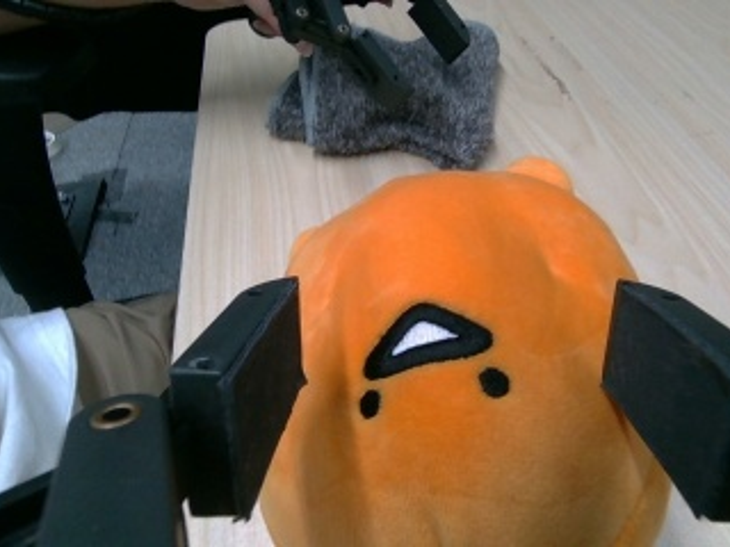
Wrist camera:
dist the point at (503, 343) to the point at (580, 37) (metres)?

0.40 m.

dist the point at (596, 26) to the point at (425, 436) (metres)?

0.44 m.

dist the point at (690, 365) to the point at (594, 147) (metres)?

0.27 m.

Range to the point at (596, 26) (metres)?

0.41 m.

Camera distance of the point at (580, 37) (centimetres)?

40 cm.

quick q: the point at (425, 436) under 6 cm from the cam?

Nope.

